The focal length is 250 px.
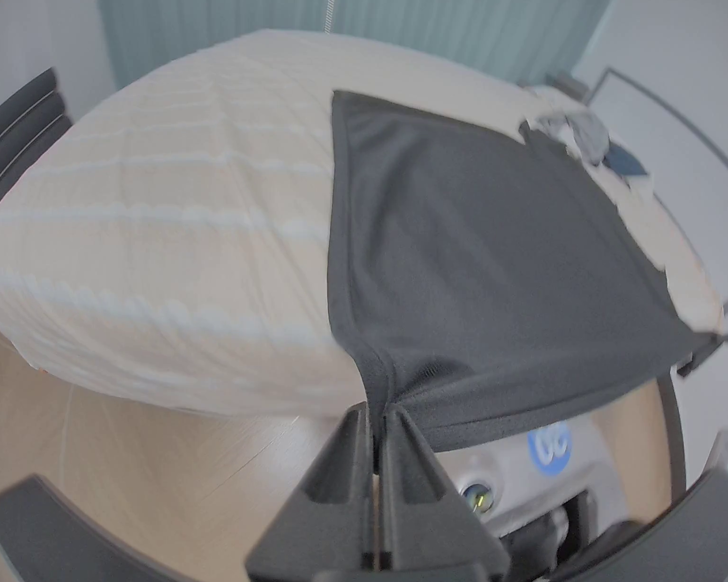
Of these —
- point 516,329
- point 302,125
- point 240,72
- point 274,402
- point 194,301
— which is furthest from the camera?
point 240,72

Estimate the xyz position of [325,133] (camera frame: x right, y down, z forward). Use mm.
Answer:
(-46, -183, 252)

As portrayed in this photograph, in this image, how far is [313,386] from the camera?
189 millimetres

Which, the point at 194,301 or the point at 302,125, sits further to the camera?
the point at 302,125

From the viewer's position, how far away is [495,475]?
0.794 feet

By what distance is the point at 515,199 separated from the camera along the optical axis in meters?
0.24

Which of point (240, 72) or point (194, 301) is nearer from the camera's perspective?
point (194, 301)

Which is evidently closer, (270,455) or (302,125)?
(302,125)

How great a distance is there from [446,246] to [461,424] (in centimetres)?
13.1

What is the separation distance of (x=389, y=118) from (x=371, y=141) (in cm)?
7.6

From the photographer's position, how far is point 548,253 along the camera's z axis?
0.21 m

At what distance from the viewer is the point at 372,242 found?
0.570ft

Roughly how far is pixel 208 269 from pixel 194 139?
0.601ft

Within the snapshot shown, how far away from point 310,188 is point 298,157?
0.05 m

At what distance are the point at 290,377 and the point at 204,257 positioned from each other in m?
0.10

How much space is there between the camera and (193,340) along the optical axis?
0.14 m

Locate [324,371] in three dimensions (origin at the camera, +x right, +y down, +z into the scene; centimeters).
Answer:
(-2.9, 5.8, 17.3)

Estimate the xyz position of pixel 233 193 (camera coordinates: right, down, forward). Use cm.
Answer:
(-10.7, -7.9, 17.9)

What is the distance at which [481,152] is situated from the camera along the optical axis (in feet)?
0.92

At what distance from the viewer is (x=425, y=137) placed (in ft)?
0.86

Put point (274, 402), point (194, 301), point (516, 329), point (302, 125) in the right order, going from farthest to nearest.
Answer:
point (302, 125) > point (274, 402) > point (516, 329) > point (194, 301)

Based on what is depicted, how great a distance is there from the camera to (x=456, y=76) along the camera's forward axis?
625 millimetres

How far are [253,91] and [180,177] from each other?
0.761 ft
